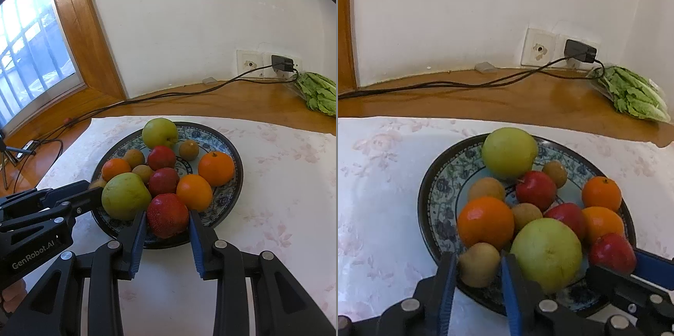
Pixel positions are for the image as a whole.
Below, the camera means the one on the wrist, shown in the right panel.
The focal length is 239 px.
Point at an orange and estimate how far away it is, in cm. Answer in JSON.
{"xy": [485, 223], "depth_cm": 13.3}
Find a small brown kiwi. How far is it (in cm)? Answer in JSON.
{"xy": [480, 264], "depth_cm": 11.8}
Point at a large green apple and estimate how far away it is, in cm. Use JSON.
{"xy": [546, 255], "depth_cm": 11.6}
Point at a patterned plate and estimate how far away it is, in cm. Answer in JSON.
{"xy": [431, 202], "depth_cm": 16.5}
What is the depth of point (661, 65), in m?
0.460
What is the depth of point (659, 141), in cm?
35.8
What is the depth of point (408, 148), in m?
0.222
